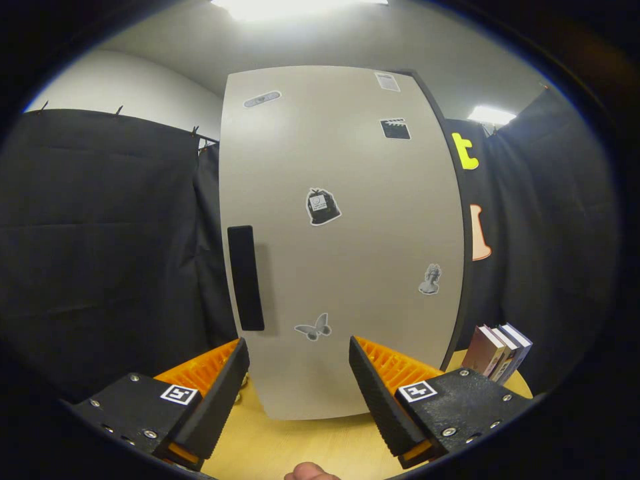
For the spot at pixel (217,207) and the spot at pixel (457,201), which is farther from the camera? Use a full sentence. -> When the spot at pixel (217,207) and the spot at pixel (457,201) are compared by camera distance, the farther is the spot at pixel (217,207).
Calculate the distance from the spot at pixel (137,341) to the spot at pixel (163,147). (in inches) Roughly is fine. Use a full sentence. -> The straight-line distance between the spot at pixel (137,341) and the spot at pixel (163,147) is 46 inches.
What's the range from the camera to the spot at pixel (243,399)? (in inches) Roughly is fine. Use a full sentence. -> From the lens, the spot at pixel (243,399) is about 19 inches away.
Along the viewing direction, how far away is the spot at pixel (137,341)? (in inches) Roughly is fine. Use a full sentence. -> The scene depth at the spot at pixel (137,341) is 24 inches.
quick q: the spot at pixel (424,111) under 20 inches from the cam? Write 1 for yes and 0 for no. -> 1
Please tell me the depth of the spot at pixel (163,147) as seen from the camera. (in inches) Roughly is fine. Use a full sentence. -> From the lens, the spot at pixel (163,147) is about 35 inches away.
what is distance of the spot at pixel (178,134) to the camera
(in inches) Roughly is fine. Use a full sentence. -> The distance between the lens and the spot at pixel (178,134) is 39 inches.
